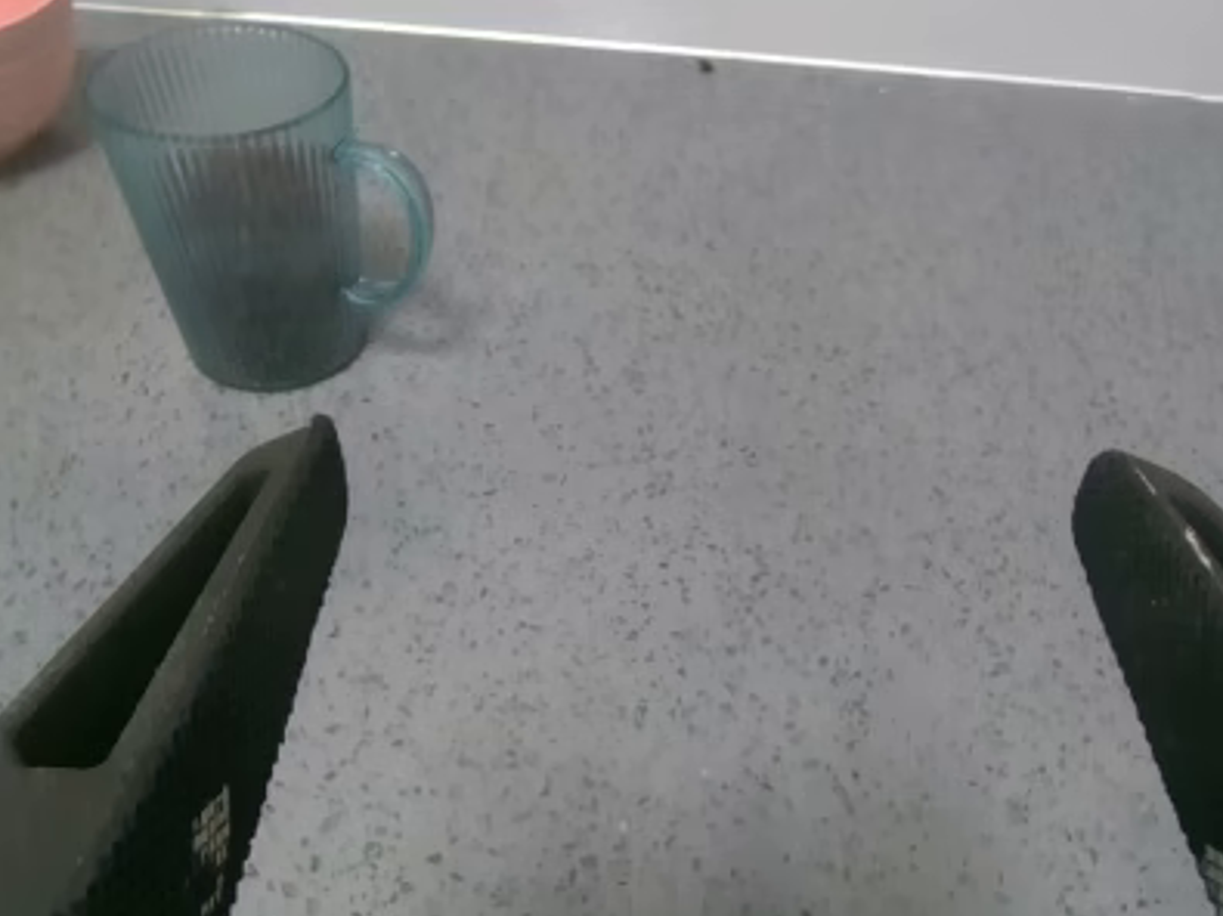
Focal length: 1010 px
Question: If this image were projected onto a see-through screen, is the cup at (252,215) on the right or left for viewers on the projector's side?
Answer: Left.

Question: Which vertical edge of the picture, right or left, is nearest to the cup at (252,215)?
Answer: Left.

